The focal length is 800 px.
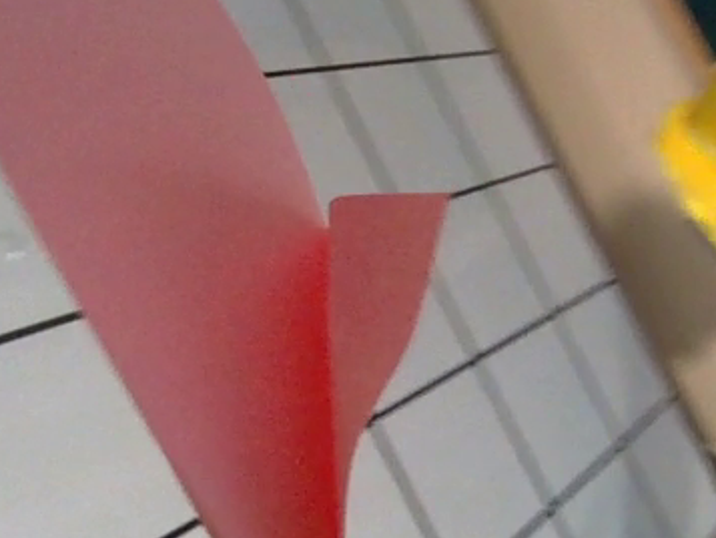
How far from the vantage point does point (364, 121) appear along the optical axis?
50.5cm

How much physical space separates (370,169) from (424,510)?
205 mm

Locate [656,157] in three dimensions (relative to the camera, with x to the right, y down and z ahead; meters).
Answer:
(0.237, -0.087, 0.655)

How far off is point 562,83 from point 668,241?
158mm

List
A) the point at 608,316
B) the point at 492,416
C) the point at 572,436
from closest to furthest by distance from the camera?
the point at 492,416 < the point at 572,436 < the point at 608,316

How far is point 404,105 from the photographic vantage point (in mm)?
539

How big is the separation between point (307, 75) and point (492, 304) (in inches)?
7.17

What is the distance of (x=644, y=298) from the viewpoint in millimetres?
681

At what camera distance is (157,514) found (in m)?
0.312

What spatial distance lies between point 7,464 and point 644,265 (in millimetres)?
544

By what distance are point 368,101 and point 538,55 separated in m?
0.243

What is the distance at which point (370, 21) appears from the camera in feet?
1.815

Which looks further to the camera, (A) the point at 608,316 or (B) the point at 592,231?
(B) the point at 592,231

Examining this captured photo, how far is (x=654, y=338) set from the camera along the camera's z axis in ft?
2.237

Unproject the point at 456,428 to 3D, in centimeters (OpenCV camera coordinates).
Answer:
(5.5, 9.0, 44.5)

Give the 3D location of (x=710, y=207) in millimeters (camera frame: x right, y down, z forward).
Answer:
(95, -16, 220)

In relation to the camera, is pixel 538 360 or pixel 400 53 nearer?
pixel 538 360

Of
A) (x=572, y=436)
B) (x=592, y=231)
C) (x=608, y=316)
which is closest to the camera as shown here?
(x=572, y=436)

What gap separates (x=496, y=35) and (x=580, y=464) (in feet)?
1.150

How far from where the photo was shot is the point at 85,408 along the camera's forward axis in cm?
31.2

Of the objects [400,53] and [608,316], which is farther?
[608,316]

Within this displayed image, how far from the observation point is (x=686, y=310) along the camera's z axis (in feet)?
2.173

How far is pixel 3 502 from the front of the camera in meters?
0.276
